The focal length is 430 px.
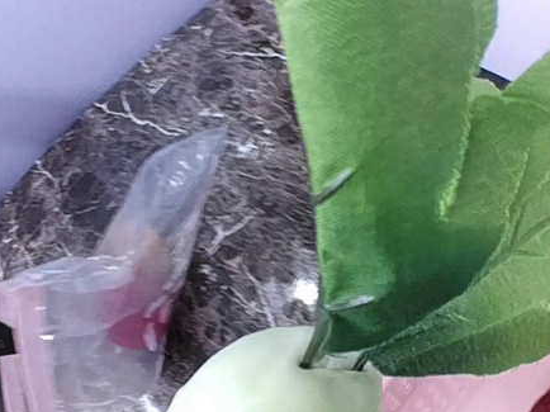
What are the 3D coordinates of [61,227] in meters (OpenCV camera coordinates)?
(-0.324, 0.031, 0.605)

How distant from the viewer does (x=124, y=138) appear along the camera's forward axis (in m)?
0.66

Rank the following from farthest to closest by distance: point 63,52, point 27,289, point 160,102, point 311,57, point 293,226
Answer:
1. point 63,52
2. point 160,102
3. point 293,226
4. point 27,289
5. point 311,57

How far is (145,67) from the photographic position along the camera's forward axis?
757 millimetres

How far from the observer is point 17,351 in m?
0.25

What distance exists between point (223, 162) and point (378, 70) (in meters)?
0.48

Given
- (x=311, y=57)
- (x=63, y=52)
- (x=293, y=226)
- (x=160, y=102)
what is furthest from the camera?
(x=63, y=52)

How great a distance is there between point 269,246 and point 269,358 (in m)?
0.36

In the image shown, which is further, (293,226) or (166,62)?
(166,62)

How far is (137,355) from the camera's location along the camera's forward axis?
1.226 ft

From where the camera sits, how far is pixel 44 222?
63.1cm

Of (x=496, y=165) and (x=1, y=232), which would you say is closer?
(x=496, y=165)

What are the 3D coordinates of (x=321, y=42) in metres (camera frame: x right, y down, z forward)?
(0.007, -0.024, 0.061)

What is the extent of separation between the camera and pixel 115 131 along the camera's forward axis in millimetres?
682

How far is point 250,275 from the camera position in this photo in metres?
0.43

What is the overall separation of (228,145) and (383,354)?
0.49 metres

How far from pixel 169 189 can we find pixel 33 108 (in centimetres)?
43.7

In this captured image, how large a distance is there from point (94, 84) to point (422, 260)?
2.808 feet

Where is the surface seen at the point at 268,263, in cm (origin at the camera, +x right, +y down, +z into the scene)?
(-0.7, 5.7, 43.5)

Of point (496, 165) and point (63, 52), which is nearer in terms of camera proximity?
point (496, 165)

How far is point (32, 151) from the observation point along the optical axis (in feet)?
2.54

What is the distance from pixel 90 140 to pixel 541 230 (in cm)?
73.7

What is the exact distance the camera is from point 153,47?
2.740 feet
